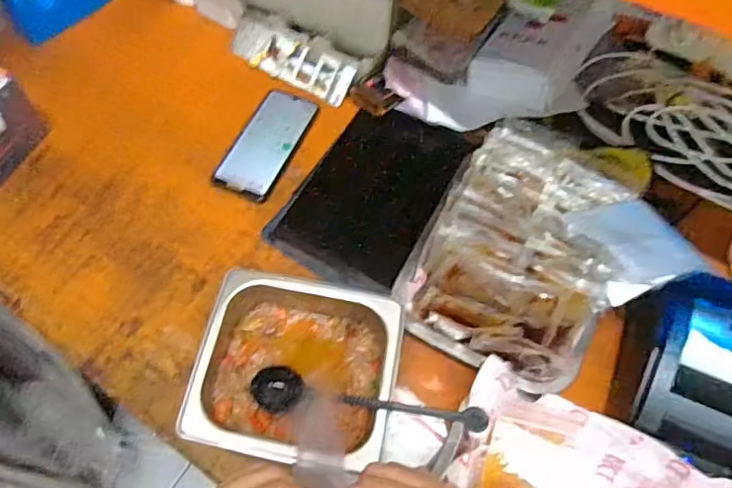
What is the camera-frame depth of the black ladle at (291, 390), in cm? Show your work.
Opposite edges: (248, 389), (485, 411)
Actual size parallel to the image plane: about 20.7 cm
Apparent size = sqrt((485 - 248)^2 + (411 - 389)^2) = 238 px
Focal length: about 570 px
Depth = focal length * actual size / apparent size = 570 * 20.7 / 238 = 49.6 cm
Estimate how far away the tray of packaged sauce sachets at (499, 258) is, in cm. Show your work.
Opposite edges: (567, 142), (458, 360)
Actual size parallel to the image plane: about 25.6 cm
Apparent size = sqrt((567 - 458)^2 + (360 - 142)^2) = 244 px
Depth = focal length * actual size / apparent size = 570 * 25.6 / 244 = 59.8 cm
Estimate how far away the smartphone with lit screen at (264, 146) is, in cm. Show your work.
Opposite edges: (296, 96), (234, 194)
Actual size parallel to the image plane: about 15.0 cm
Apparent size = sqrt((296 - 234)^2 + (194 - 96)^2) = 116 px
Depth = focal length * actual size / apparent size = 570 * 15.0 / 116 = 73.7 cm
